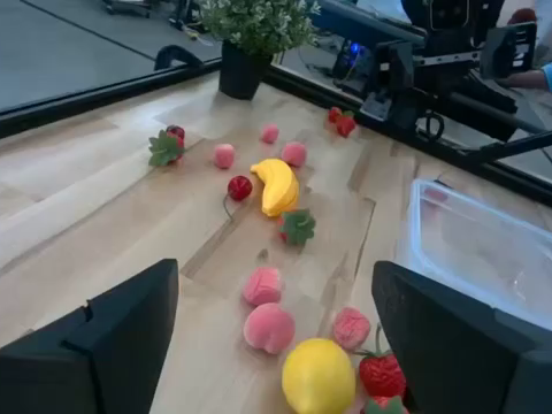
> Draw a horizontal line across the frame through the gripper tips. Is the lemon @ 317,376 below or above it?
below
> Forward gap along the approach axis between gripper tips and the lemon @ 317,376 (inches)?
2.2 inches
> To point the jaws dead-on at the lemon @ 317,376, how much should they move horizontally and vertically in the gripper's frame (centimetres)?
right by 2.9 centimetres, then down by 9.2 centimetres
